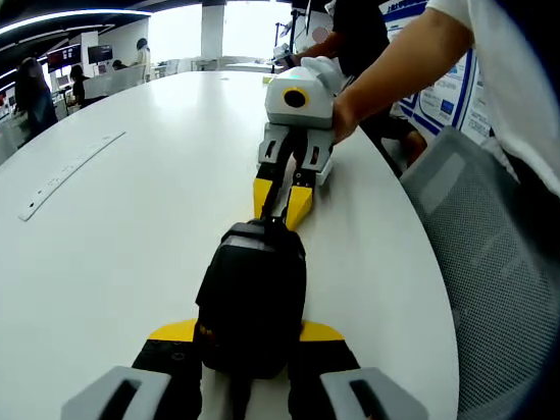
Could you estimate how far the spot at pixel 115,96 is from the camera? Approximately 74.0cm.
What's farther from the viewpoint: the spot at pixel 344,286 or the spot at pixel 339,145? The spot at pixel 339,145.
How far are the spot at pixel 344,286 and the spot at pixel 319,280 from each other? Approximately 2.4cm.
What is the distance between the camera and the spot at pixel 131,265? Approximately 15.2cm.
Tell me how far into the scene the spot at pixel 352,123 sits, measured from the camera. Approximately 28.7cm.
Does the spot at pixel 319,280 lie beyond 10cm of the camera? Reply YES or NO. YES.
Guess how far the spot at pixel 428,316 is from the lens. Approximately 15.9cm.
